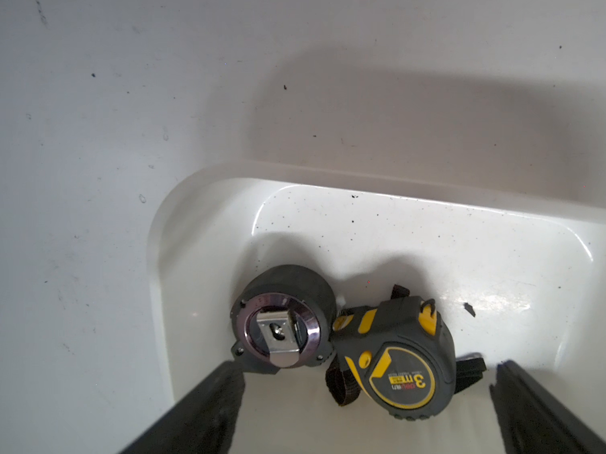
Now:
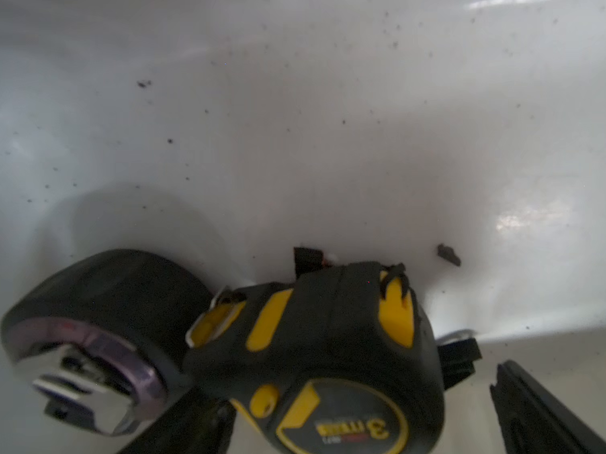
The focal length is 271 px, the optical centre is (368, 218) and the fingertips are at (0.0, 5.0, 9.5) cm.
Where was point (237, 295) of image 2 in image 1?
[349, 311]
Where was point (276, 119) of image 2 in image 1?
[408, 226]
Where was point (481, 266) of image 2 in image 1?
[484, 319]
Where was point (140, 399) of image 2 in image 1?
[302, 348]
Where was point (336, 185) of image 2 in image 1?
[425, 261]
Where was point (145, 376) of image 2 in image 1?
[312, 335]
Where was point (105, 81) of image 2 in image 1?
[336, 190]
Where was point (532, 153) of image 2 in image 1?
[516, 271]
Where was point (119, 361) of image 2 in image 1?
[306, 321]
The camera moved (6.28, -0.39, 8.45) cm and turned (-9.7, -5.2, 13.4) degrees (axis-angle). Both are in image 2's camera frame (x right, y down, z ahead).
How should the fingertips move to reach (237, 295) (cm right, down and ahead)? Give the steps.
Same point in image 1: (349, 311)
Lens distortion: small
With the camera's turn undone = (349, 311) rotated by (9.7, 5.2, -13.4) degrees = (390, 261)
Disparity in x = 390 − 237 = 153 px
Pixels from centre = 390 − 368 = 22 px
Depth = (focal length × move right − pixels from centre × move ahead) / disparity = (271 × 6.28 − 22 × 8.45) / 153 = (1701.88 − 185.9) / 153 = 1515.98 / 153 = 9.9 cm
Right of the camera ≈ -4.8 cm
Down from the camera ≈ 2.6 cm
Offset = (right, down, depth) − fingertips = (-4.8, 2.6, 9.9) − (0.0, 5.0, 9.5) = (-4.8, -2.4, 0.4) cm
Between the fingers? no
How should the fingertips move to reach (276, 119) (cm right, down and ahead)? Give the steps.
Same point in image 1: (408, 226)
Lens distortion: small
With the camera's turn undone = (408, 226) rotated by (9.7, 5.2, -13.4) degrees = (429, 167)
Disparity in x = 429 − 276 = 153 px
Pixels from centre = 429 − 368 = 61 px
Depth = (focal length × move right − pixels from centre × move ahead) / disparity = (271 × 6.28 − 61 × 8.45) / 153 = (1701.88 − 515.45) / 153 = 1186.43 / 153 = 7.8 cm
Right of the camera ≈ -2.6 cm
Down from the camera ≈ -2.6 cm
Offset = (right, down, depth) − fingertips = (-2.6, -2.6, 7.8) − (0.0, 5.0, 9.5) = (-2.6, -7.6, -1.7) cm
Between the fingers? no
